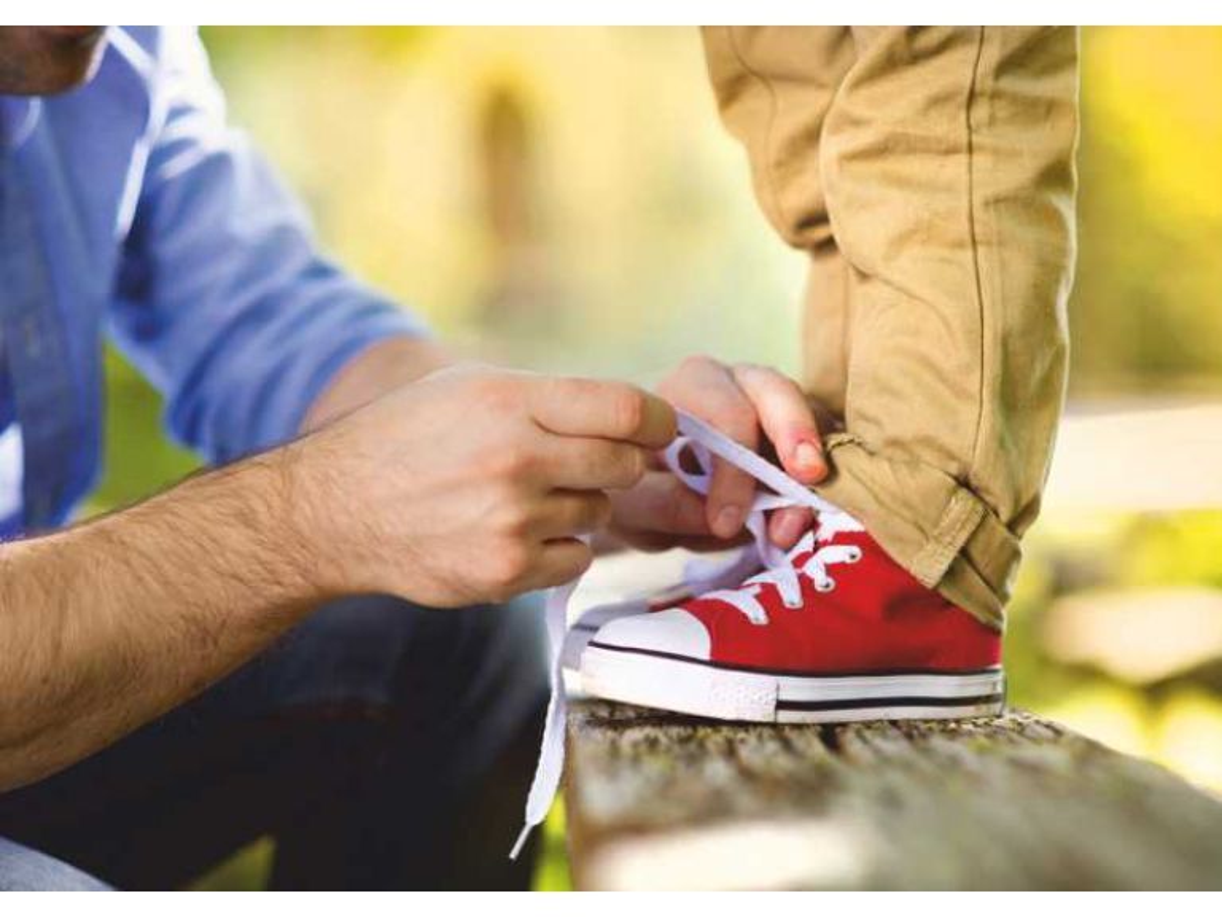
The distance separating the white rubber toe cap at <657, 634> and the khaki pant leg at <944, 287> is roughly 17.3 centimetres.
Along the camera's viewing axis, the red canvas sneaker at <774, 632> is 83.7 centimetres out.
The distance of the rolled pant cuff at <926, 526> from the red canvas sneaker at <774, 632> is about 7.2 centimetres.
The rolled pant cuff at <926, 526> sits 85.3 centimetres from the camera.
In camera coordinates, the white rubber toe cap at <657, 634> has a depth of 82.7 centimetres.
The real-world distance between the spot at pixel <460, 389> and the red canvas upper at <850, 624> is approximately 17.1 centimetres.
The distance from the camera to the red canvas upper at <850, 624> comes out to 84.7 centimetres.
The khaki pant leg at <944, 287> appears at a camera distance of 86.1 centimetres.
